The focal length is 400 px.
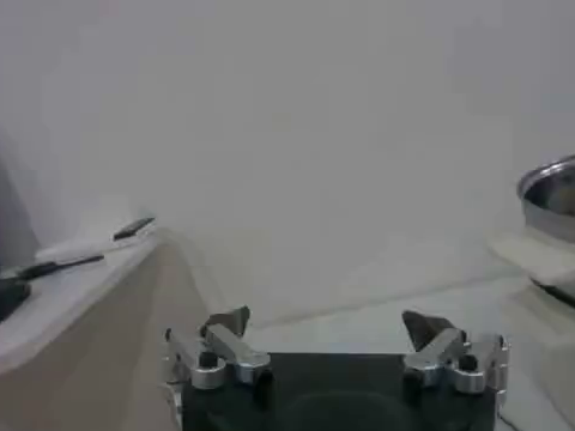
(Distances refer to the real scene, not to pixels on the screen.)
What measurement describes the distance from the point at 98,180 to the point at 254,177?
0.26m

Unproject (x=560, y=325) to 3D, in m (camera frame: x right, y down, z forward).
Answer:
(0.217, 0.087, 0.301)

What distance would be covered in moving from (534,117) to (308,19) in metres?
0.37

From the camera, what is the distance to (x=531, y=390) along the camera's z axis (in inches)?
16.04

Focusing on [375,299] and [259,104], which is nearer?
[259,104]

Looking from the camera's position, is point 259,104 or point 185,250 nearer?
point 259,104

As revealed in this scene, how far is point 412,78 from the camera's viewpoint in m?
0.58

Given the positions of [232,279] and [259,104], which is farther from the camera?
[232,279]

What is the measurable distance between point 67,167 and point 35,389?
1.522 ft

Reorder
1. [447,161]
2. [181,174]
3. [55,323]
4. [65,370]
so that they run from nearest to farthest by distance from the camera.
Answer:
[55,323], [447,161], [181,174], [65,370]

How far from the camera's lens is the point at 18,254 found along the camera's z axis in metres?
0.71

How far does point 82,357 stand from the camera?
2.519 feet

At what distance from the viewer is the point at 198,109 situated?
0.62 metres

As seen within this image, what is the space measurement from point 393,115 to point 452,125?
90 mm

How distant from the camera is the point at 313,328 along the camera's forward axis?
65.1 cm

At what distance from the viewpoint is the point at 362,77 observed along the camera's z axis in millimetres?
583

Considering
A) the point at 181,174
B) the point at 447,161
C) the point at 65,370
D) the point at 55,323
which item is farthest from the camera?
the point at 65,370

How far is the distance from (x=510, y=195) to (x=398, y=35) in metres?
0.30

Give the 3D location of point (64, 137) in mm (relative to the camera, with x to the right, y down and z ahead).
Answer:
(-361, -127, 656)

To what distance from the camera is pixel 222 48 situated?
596 mm

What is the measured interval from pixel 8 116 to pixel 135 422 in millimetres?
608

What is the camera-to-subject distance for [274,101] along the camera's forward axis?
1.992 feet

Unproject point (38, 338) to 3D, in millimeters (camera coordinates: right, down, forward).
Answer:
(-232, 115, 379)
